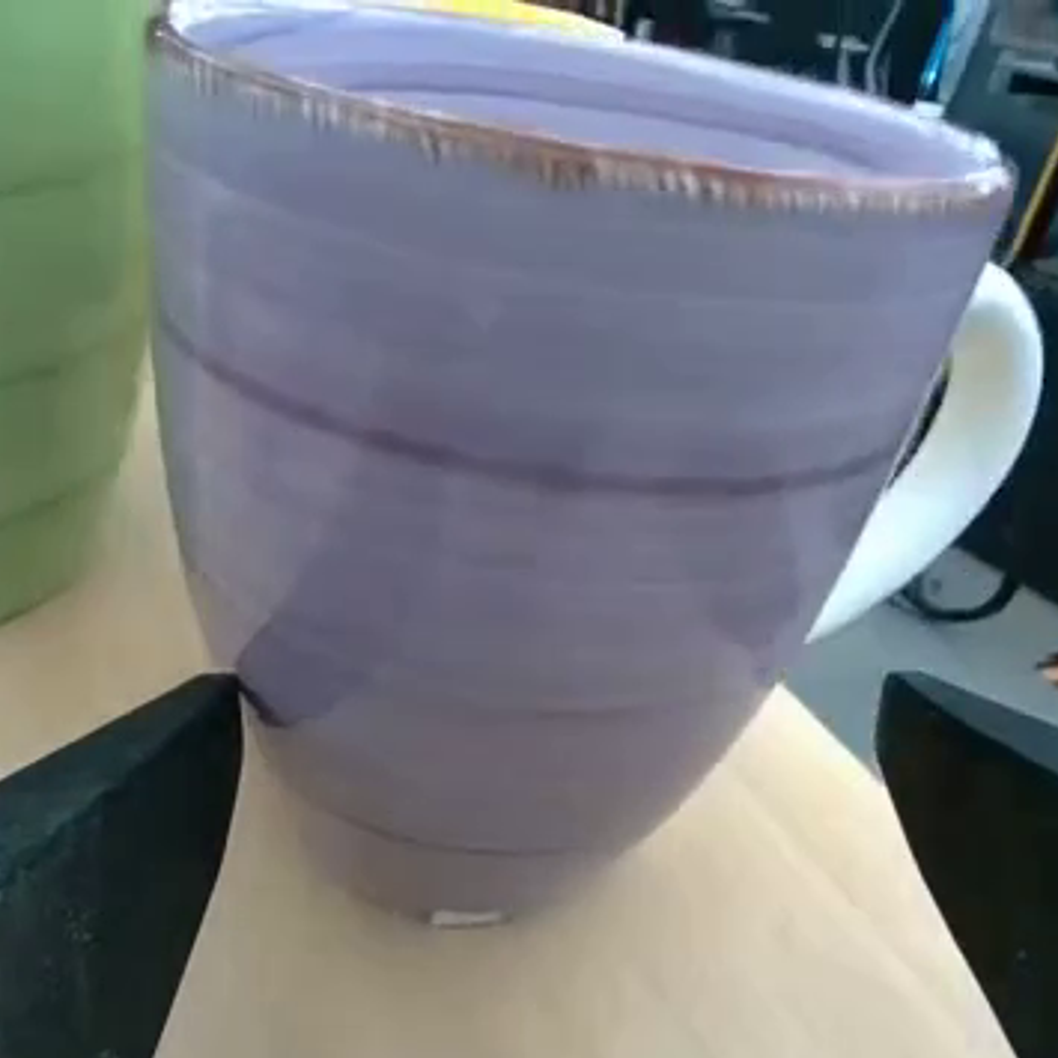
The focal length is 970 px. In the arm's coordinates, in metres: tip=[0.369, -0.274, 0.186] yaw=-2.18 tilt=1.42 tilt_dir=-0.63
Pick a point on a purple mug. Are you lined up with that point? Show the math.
Purple mug: pixel (570, 269)
Going straight down, the gripper lands at: (509, 960)
Gap right in the image ≈ -0.013 m, ignoring height (the point only appears right of the landing spot because of the viewpoint)
Gap up in the image ≈ -0.022 m, ignoring height (the point only appears above the landing spot because of the viewpoint)
Image right, in the arm's axes = (cos(yaw), sin(yaw)) = (cos(-2.18), sin(-2.18)) = (-0.572, -0.820)
Image up, in the arm's axes = (-sin(yaw), cos(yaw)) = (0.820, -0.572)
Move = gap right × image right + gap up × image up = -0.013 × (-0.572, -0.820) + (-0.022) × (0.820, -0.572) = (-0.011, 0.023) m
Goal = tip + move = (0.369, -0.274) + (-0.011, 0.023) = (0.358, -0.251) m
Length of the move = √((-0.011)² + 0.023²) = 0.025 m
Lined up (within 0.02 m)? 0.025 ≥ 0.02, so no
